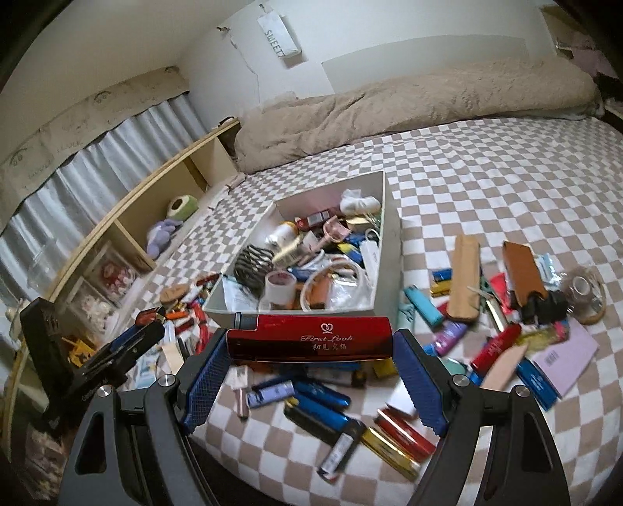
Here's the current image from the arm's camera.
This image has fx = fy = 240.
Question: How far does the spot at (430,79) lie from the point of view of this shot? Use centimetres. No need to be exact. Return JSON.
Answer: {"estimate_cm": 68}

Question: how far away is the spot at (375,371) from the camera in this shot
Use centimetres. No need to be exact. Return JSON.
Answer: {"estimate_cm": 28}

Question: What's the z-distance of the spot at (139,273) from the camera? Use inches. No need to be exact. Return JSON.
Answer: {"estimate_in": 30}

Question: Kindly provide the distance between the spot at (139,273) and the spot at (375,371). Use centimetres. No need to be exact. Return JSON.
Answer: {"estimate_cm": 92}

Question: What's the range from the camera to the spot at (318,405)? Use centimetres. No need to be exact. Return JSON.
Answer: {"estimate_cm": 26}

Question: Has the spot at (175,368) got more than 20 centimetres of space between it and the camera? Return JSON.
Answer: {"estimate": true}

